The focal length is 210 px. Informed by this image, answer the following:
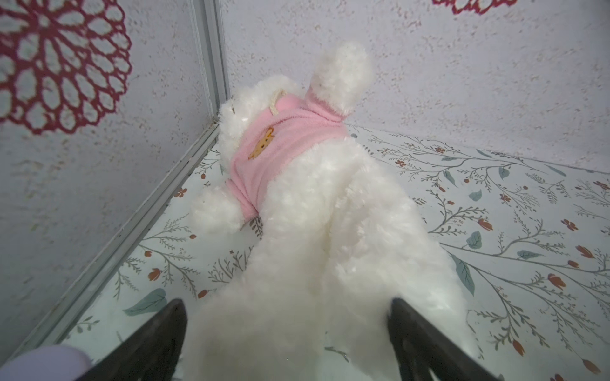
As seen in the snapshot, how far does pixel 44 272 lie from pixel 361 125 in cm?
47.6

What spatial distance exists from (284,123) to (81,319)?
0.227 m

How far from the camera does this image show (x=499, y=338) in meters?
0.181

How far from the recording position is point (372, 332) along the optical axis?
0.291 ft

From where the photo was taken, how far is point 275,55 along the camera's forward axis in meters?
0.376

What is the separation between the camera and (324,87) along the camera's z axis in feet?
0.538

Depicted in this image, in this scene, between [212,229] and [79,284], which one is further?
[79,284]

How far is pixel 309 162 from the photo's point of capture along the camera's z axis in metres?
0.165

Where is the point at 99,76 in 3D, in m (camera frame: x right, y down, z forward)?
(-0.204, -0.112, 0.228)

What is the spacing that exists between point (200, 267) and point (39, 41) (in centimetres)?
22.8

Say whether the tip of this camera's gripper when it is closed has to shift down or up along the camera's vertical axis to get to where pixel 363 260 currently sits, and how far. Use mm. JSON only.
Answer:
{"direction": "up", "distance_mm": 18}

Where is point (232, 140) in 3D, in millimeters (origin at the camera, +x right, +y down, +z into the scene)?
(-62, -48, 228)

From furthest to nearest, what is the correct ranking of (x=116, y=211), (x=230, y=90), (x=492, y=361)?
(x=230, y=90) → (x=116, y=211) → (x=492, y=361)

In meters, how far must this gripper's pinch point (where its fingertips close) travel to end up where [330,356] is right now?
0.107

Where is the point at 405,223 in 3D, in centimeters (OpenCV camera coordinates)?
(6.2, 1.8, 11.5)

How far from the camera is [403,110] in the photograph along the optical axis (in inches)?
15.32

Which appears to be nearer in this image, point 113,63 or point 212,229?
point 212,229

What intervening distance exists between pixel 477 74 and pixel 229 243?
437 millimetres

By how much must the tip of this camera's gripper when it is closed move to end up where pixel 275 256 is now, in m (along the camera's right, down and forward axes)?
(-0.009, -0.011, 0.036)

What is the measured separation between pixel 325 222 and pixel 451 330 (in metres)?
0.081

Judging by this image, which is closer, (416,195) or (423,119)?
(416,195)

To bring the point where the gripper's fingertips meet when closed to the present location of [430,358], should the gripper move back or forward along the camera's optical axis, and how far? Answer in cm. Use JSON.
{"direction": "back", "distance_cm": 2.6}

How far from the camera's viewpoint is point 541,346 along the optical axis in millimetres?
179

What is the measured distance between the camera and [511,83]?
332 millimetres

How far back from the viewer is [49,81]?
19.0 centimetres

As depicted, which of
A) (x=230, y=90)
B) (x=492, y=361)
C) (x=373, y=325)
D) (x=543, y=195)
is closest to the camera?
(x=373, y=325)

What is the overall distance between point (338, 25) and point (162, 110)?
0.969ft
